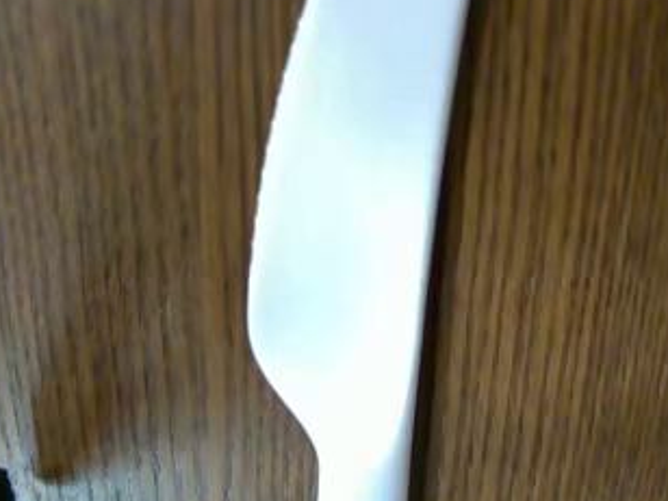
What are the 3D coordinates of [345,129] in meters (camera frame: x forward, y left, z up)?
(0.085, -0.001, 0.015)

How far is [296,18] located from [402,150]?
0.02 m

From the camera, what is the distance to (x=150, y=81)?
3.39 inches

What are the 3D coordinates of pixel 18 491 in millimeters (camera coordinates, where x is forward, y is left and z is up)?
(105, 47, -36)

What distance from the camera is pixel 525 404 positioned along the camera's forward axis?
0.315 ft

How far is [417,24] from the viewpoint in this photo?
0.266 feet

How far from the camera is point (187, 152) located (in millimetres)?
89

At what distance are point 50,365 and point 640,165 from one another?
0.08 meters

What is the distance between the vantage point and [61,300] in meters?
0.10

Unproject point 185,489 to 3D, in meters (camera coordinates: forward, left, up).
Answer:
(0.103, 0.022, -0.035)

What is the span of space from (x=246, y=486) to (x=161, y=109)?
0.06 meters

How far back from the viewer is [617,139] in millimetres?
85

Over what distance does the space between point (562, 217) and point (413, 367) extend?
27mm

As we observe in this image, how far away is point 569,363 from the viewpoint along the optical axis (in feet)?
0.31

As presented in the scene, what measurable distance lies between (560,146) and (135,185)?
5.3 centimetres

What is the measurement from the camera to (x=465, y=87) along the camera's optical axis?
0.08 m

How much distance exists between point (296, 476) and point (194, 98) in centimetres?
5.4

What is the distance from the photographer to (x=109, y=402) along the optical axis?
100 mm
